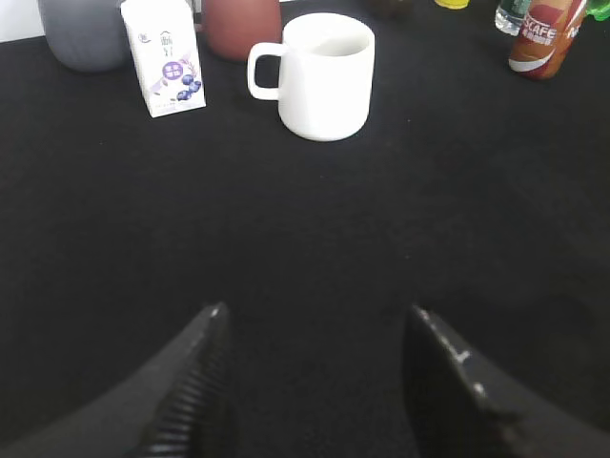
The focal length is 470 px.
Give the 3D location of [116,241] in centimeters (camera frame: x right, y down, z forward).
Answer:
(-14.1, 2.1, 35.2)

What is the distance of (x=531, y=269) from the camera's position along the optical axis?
354 mm

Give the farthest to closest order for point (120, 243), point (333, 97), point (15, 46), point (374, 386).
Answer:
point (15, 46)
point (333, 97)
point (120, 243)
point (374, 386)

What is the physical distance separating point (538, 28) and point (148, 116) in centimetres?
41.4

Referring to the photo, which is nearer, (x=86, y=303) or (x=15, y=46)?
(x=86, y=303)

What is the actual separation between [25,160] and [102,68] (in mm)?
143

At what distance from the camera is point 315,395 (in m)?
0.281

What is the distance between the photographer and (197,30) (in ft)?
1.799

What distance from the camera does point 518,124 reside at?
0.479m

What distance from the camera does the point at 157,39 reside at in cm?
40.9

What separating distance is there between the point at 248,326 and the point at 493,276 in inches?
7.18

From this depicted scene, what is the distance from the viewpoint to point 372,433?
0.879 ft

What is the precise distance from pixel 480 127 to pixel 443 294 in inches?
8.45

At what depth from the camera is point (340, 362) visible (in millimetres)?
296

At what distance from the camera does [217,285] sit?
330 millimetres

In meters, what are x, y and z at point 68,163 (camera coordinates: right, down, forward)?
(-0.204, -0.043, 0.406)

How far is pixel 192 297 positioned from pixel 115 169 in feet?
0.497

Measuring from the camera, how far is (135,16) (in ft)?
1.306

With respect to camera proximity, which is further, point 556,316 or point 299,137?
point 299,137

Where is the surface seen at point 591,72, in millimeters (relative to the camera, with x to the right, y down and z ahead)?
(338, -167, 559)

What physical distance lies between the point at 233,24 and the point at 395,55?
0.636 feet

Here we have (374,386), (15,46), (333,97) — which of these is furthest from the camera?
(15,46)
